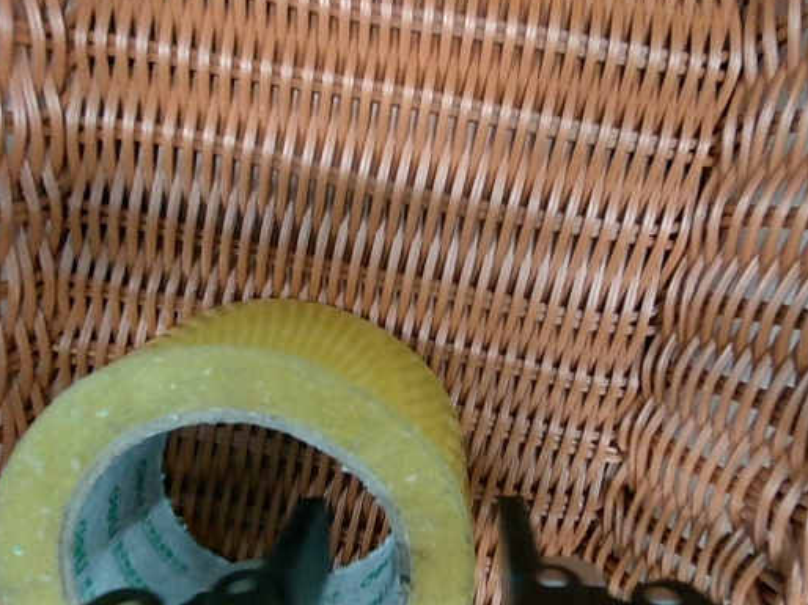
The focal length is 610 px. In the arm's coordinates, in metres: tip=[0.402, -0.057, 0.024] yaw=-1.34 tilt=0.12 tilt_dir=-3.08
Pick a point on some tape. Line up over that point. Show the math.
Tape: at (87, 525)
Going straight down, the gripper lands at: (411, 528)
Error right in the picture ~ -0.079 m
Error up in the picture ~ 0.011 m
Picture right, in the arm's axes = (cos(yaw), sin(yaw)) = (cos(-1.34), sin(-1.34)) = (0.229, -0.973)
Picture up, in the arm's axes = (-sin(yaw), cos(yaw)) = (0.973, 0.229)
Move = error right * picture right + error up * picture up = -0.079 * (0.229, -0.973) + 0.011 * (0.973, 0.229) = (-0.007, 0.079) m
Target = tip + move = (0.402, -0.057) + (-0.007, 0.079) = (0.395, 0.022) m
Length of the move = sqrt((-0.007)**2 + 0.079**2) = 0.079 m
Lined up before the move (within 0.02 m)? 0.079 >= 0.02, so no
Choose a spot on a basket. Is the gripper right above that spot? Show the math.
Basket: at (628, 170)
Going straight down, the gripper lands at: (411, 528)
Error right in the picture ~ 0.060 m
Error up in the picture ~ 0.093 m
Picture right, in the arm's axes = (cos(yaw), sin(yaw)) = (cos(-1.34), sin(-1.34)) = (0.229, -0.973)
Picture up, in the arm's axes = (-sin(yaw), cos(yaw)) = (0.973, 0.229)
Move = error right * picture right + error up * picture up = 0.060 * (0.229, -0.973) + 0.093 * (0.973, 0.229) = (0.104, -0.037) m
Target = tip + move = (0.402, -0.057) + (0.104, -0.037) = (0.506, -0.094) m
Length of the move = sqrt(0.104**2 + (-0.037)**2) = 0.110 m
Lined up (within 0.02 m)? 0.110 >= 0.02, so no
